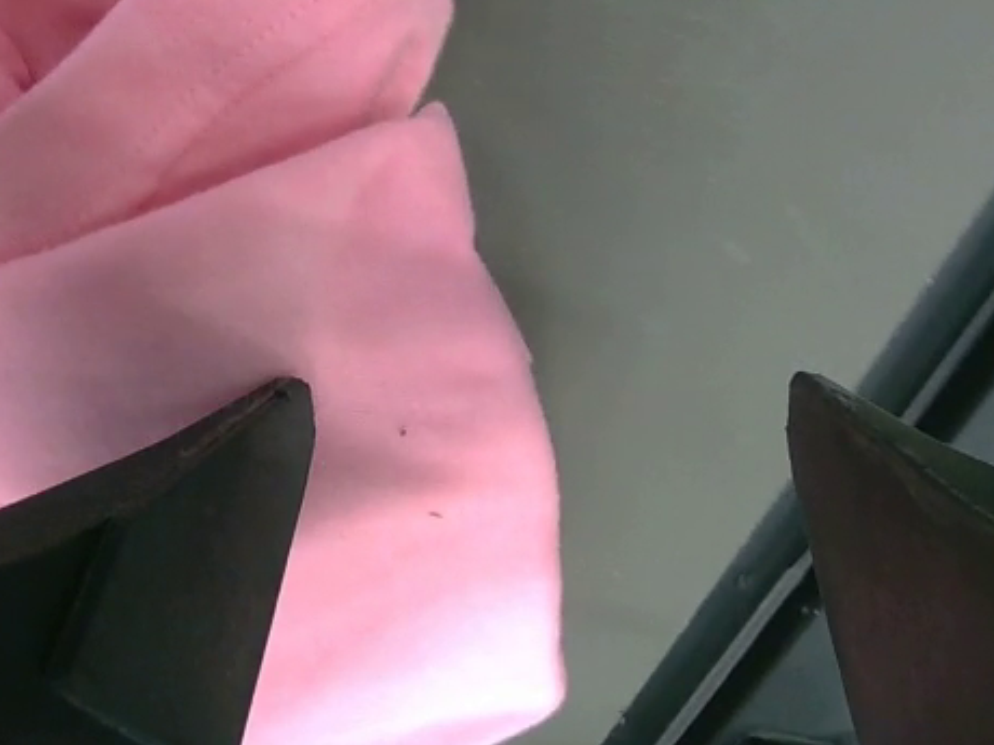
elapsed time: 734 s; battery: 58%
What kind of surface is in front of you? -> It is a plain, smooth grey surface with a dark edge.
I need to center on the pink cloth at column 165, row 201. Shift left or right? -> left
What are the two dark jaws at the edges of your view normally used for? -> They are used for gripping and picking up objects.
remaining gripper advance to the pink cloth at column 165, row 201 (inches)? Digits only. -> 0.8
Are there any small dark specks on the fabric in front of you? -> Yes, there are.
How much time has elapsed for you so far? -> So far, 734 seconds have elapsed.
